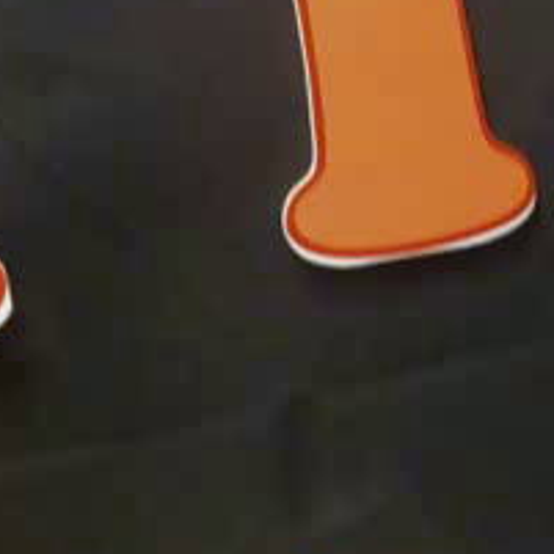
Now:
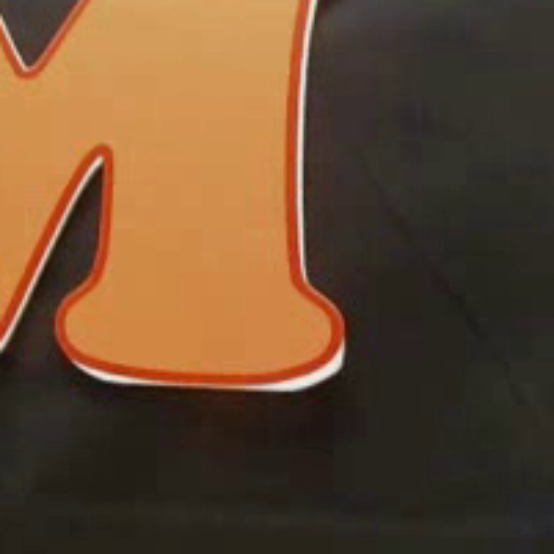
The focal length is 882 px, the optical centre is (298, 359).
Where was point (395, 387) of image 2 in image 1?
[74, 317]
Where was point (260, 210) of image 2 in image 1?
out of view
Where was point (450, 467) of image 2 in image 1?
[152, 383]
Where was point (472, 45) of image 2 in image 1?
out of view
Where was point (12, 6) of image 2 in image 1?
out of view
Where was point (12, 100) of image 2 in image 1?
out of view
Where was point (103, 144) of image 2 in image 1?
out of view
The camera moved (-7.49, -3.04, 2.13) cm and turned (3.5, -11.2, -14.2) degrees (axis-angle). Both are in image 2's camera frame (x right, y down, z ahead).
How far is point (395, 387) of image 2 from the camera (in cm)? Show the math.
Match in image 1: (74, 317)
Lens distortion: too large to triangulate
Depth by eye ≈ 47.2 cm
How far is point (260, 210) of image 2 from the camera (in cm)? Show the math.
Match in image 1: out of view, so can't triangulate
Depth by eye ≈ 46.3 cm
